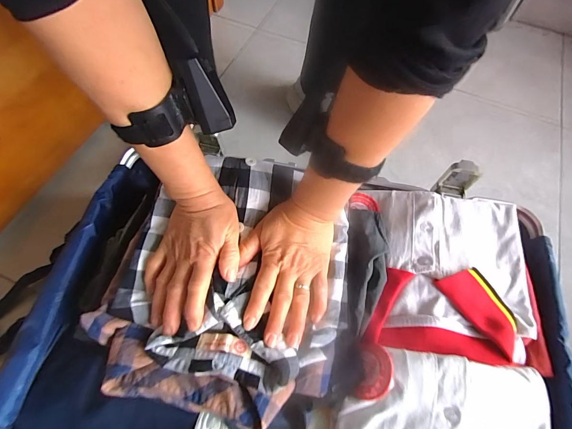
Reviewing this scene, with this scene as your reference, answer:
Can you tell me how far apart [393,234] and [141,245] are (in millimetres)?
305

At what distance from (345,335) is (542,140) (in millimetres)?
718

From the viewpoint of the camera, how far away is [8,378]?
0.327 meters

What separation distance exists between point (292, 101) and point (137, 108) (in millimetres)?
510

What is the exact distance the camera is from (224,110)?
0.291m

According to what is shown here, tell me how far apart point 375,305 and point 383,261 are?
5.4cm

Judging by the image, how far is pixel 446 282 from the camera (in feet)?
1.181

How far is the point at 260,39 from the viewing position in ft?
2.679

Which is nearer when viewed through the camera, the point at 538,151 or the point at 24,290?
the point at 24,290

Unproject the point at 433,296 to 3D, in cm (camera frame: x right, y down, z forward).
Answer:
(16.9, 9.4, 36.1)

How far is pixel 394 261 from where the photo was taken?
0.384m

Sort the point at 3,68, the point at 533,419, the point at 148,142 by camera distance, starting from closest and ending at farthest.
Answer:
the point at 148,142 → the point at 533,419 → the point at 3,68

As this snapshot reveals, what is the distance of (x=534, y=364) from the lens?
13.72 inches

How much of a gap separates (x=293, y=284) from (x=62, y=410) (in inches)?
11.18

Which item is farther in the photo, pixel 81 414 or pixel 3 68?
pixel 3 68

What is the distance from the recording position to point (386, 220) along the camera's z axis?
0.407 meters

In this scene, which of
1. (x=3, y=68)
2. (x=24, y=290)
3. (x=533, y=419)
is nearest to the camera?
(x=533, y=419)

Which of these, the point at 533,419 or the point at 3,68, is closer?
the point at 533,419

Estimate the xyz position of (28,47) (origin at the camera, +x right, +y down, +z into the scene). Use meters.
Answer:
(-0.404, -0.263, 0.488)

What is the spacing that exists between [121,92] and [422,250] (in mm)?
355

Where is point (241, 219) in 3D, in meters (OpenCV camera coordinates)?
(-0.052, 0.006, 0.363)

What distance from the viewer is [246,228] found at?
1.192 ft

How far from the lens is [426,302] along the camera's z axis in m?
0.360
